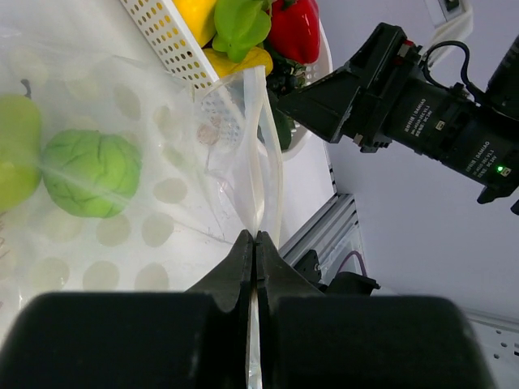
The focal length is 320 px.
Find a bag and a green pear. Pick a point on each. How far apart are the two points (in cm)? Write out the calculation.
Bag: at (156, 169), depth ≈ 34.1 cm
Green pear: at (20, 117), depth ≈ 24.6 cm
Gap in the image plane ≈ 8.3 cm
Depth gap = 34.1 - 24.6 = 9.5 cm
Distance = √(gap in the image plane² + depth gap²) = √(8.3² + 9.5²) = 12.6 cm
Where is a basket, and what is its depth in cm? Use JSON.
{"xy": [159, 20], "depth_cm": 29.5}
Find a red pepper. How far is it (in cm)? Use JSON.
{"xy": [294, 36], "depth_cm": 41.0}
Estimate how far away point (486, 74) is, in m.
0.505
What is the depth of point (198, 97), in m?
0.344
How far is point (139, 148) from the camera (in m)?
0.325
